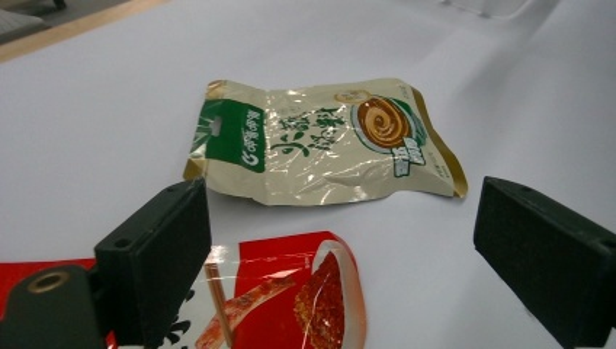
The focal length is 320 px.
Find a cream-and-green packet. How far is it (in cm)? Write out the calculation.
Pixel: (327, 143)
Edge pixels: (192, 143), (442, 141)
Span in the image = √((442 − 192)² + (143 − 141)²) = 250 px
Real span ≈ 17.5 cm
Distance from the camera = focal length × real span ÷ span in the image = 320 × 17.5 ÷ 250 = 22.4 cm
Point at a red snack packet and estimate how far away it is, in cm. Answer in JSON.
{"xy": [291, 298], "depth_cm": 15.0}
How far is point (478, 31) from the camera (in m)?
0.343
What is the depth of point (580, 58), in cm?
31.0
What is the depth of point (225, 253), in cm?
17.2
